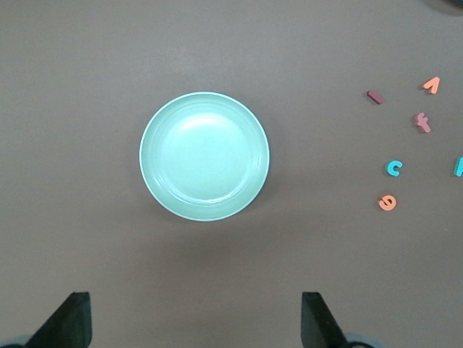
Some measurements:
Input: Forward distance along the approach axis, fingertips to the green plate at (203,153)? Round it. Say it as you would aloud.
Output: Forty centimetres
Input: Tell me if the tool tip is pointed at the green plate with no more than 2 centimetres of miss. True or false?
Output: False
